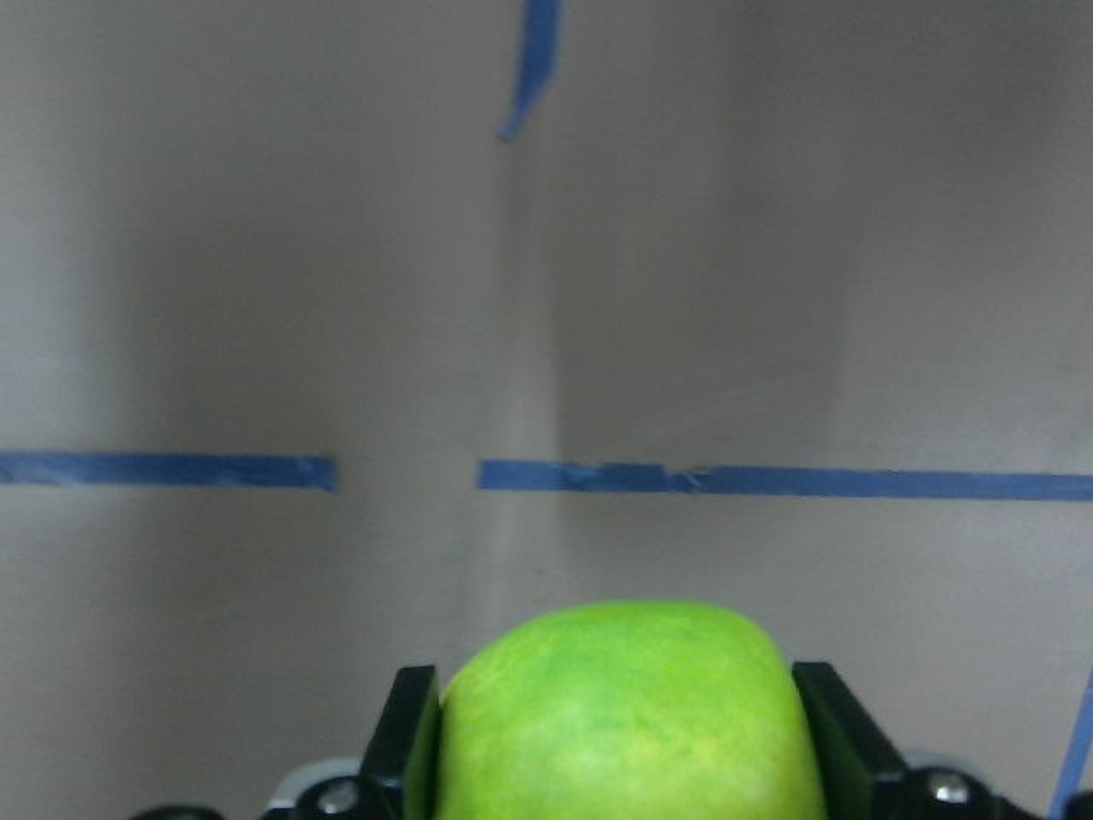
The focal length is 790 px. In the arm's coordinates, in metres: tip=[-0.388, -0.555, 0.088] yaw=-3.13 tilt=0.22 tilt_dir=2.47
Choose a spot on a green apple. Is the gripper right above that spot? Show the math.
Green apple: at (620, 709)
Spot straight below the gripper: (612, 697)
Error right in the picture ≈ -0.004 m
Error up in the picture ≈ 0.011 m
Picture right, in the arm's axes = (cos(yaw), sin(yaw)) = (cos(-3.13), sin(-3.13)) = (-1.000, -0.012)
Picture up, in the arm's axes = (-sin(yaw), cos(yaw)) = (0.012, -1.000)
Move = error right × picture right + error up × picture up = -0.004 × (-1.000, -0.012) + 0.011 × (0.012, -1.000) = (0.004, -0.011) m
Goal = tip + move = (-0.388, -0.555) + (0.004, -0.011) = (-0.384, -0.566) m
Distance to move = √(0.004² + (-0.011)²) = 0.012 m
Lined up (within 0.02 m)? 0.012 < 0.02, so yes
